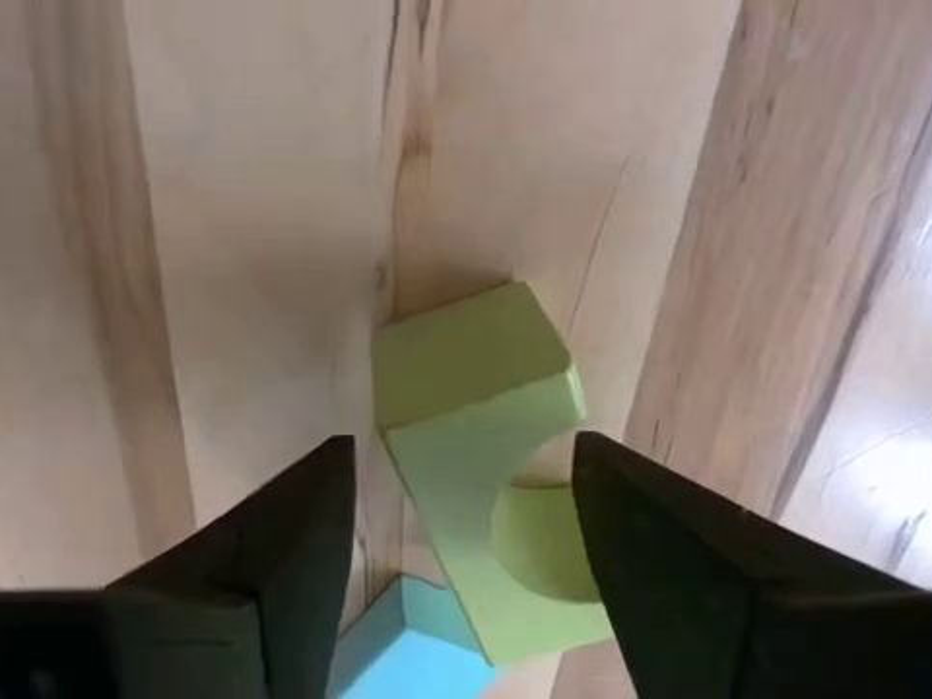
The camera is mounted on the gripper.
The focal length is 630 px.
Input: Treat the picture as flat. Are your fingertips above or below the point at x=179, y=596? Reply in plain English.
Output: In the picture, the fingertips are above the point at x=179, y=596.
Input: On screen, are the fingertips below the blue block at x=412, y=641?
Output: No.
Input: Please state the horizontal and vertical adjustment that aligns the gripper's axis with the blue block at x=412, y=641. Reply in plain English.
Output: Go 1.1 centimeters to the left and 5.3 centimeters down.
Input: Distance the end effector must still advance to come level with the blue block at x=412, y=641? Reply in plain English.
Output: Approx. 1.2 centimeters.
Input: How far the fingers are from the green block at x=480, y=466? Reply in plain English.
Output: 1.5 centimeters, roughly.
